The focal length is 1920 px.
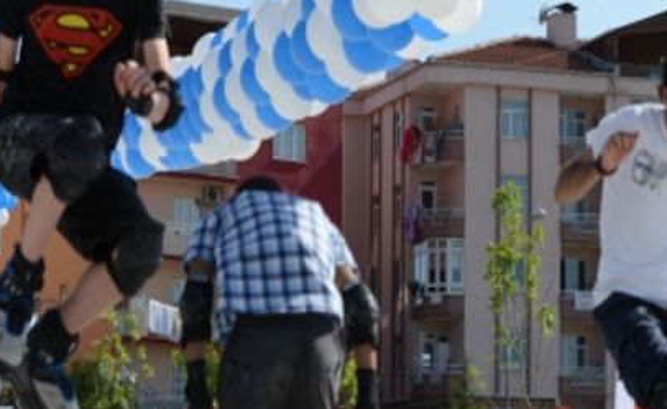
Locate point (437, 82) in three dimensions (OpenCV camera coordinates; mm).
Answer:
(3504, -4084, 64540)

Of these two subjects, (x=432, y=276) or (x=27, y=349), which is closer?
(x=27, y=349)

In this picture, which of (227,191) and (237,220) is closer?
(237,220)

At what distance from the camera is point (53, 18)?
25.0ft

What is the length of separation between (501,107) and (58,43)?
2271 inches

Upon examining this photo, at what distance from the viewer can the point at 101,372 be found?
4779 cm

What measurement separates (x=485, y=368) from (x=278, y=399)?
58112 mm

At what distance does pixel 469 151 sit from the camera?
64.2m

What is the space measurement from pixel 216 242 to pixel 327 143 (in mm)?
62758

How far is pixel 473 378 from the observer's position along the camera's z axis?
5991 centimetres

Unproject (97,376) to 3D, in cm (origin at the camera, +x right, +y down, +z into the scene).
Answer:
(-612, 448, 5021)

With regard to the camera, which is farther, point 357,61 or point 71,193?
point 357,61

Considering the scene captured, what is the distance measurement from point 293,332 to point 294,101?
6839 mm

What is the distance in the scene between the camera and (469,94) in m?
64.3

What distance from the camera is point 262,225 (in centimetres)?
696

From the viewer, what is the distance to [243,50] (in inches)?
551

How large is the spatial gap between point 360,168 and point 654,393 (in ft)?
209

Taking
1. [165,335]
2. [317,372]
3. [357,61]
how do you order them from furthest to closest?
[165,335], [357,61], [317,372]

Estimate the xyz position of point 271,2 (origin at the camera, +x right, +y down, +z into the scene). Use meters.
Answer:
(-0.43, -1.43, 13.59)

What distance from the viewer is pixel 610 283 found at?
298 inches

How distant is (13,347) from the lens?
778 cm

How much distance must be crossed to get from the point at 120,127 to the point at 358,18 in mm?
4680

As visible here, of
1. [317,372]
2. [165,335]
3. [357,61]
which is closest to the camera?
[317,372]
